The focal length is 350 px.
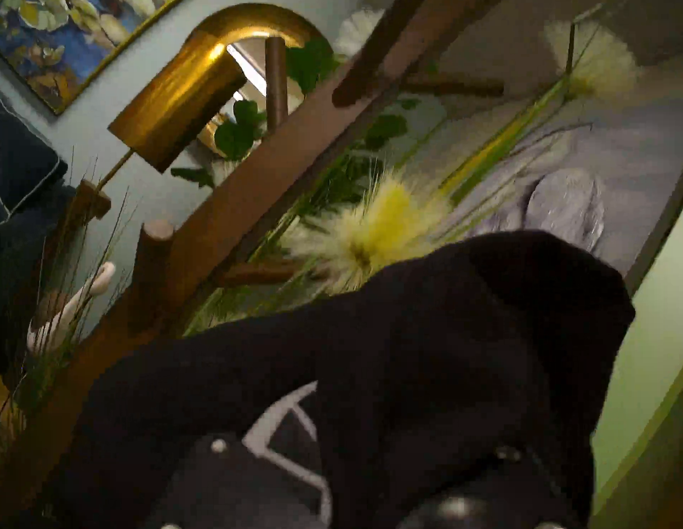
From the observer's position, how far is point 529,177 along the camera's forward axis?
2.767 ft

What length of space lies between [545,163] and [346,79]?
698 millimetres

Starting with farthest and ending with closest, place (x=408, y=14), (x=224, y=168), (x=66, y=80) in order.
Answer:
(x=66, y=80) > (x=224, y=168) > (x=408, y=14)

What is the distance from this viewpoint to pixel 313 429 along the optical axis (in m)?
0.080

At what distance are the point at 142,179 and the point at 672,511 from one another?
188.6cm

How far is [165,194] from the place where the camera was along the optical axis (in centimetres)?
155.5

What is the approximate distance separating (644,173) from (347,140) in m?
0.602

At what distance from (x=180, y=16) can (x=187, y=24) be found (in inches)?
2.07

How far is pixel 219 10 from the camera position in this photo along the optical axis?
145.9 cm

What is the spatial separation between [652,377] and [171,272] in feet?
1.311

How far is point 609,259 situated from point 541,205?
0.821 feet

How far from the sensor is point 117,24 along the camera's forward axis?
131.0 centimetres

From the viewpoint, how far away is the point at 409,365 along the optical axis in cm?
8.2

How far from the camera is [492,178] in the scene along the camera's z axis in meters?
0.984

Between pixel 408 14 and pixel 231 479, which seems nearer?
pixel 231 479

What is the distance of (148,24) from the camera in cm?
135.9

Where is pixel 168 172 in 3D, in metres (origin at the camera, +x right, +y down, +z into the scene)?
(-0.778, -0.416, 1.543)

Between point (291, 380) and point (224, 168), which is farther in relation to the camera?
point (224, 168)

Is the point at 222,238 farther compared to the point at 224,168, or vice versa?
the point at 224,168

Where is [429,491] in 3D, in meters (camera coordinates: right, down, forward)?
(0.017, 0.045, 0.062)

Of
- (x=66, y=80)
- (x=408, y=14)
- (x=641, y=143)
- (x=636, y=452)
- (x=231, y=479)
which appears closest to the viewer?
(x=231, y=479)

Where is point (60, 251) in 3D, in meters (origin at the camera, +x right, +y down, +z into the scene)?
(-0.882, -0.047, 1.008)

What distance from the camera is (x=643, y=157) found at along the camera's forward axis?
59.5 centimetres
